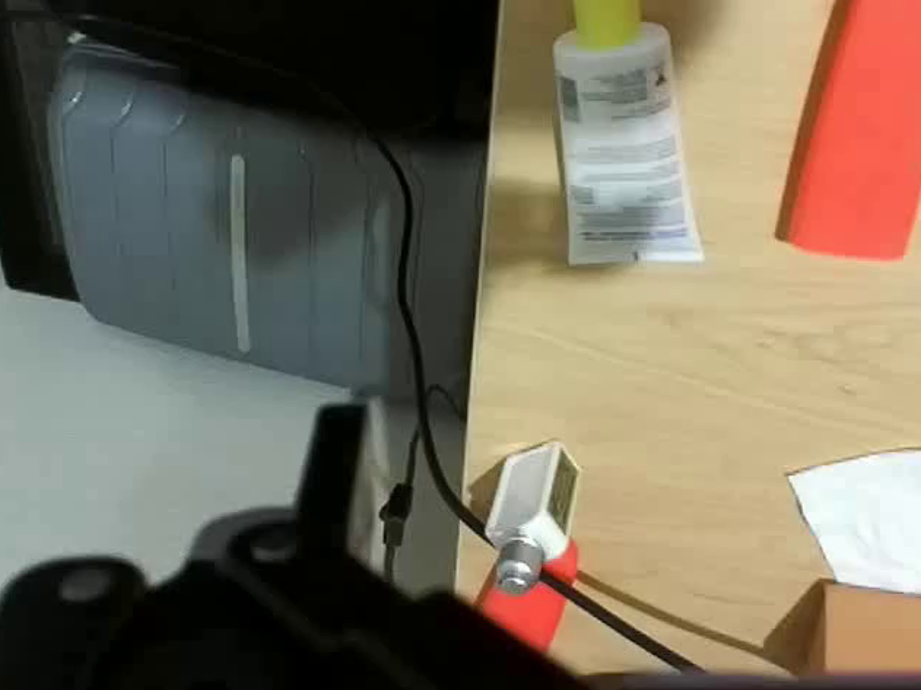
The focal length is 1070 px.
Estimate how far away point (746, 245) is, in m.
0.42
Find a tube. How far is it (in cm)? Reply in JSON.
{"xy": [623, 139], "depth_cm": 38.5}
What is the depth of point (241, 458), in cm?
120.1
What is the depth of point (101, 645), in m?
0.10
